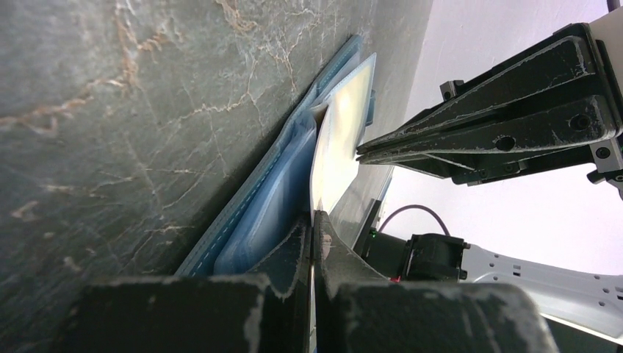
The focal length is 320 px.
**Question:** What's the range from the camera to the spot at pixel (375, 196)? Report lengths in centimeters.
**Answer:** Approximately 54 centimeters

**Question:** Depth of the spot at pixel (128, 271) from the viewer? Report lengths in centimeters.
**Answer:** Approximately 7 centimeters

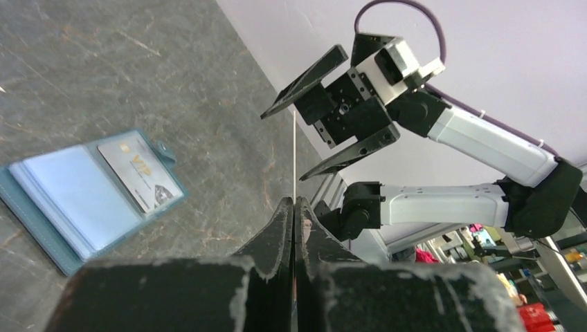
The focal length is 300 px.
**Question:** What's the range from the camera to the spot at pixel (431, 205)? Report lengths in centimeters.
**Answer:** Approximately 49 centimeters

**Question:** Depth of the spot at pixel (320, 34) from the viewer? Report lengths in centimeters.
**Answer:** Approximately 76 centimeters

